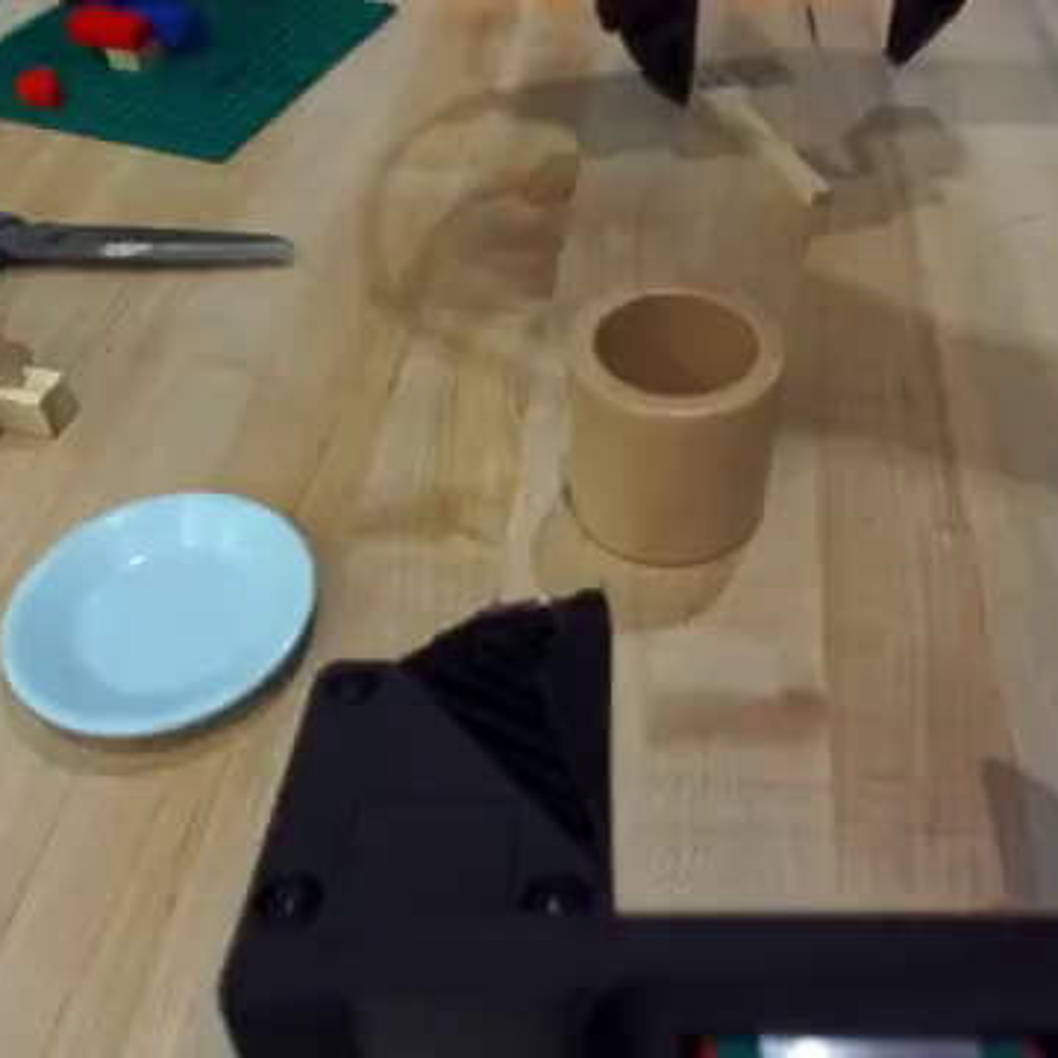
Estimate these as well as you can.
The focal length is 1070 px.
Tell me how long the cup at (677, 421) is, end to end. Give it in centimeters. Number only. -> 7.7
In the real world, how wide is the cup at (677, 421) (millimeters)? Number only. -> 52
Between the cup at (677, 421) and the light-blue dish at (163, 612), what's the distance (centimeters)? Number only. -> 14.6
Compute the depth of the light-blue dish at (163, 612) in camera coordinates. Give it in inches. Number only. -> 11.2
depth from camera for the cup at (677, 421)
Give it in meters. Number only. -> 0.264
